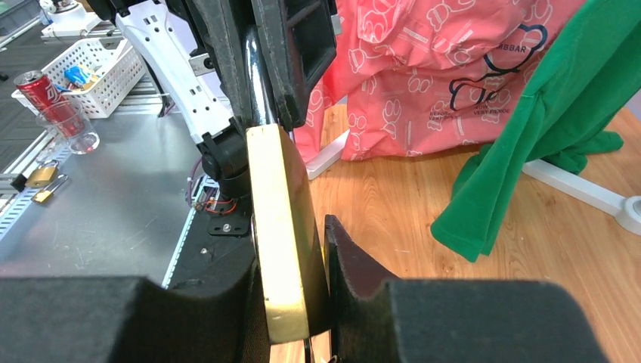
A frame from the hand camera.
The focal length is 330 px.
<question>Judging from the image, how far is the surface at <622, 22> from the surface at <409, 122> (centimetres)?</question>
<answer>~30.2 cm.</answer>
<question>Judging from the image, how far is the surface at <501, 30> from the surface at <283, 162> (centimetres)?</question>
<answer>~43.9 cm.</answer>
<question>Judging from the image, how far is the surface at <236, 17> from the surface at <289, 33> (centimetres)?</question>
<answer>~1.7 cm.</answer>
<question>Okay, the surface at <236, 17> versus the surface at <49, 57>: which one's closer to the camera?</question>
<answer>The surface at <236, 17>.</answer>
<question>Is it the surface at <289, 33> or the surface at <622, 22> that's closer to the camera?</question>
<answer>The surface at <289, 33>.</answer>
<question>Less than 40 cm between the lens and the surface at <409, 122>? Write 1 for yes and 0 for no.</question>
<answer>0</answer>
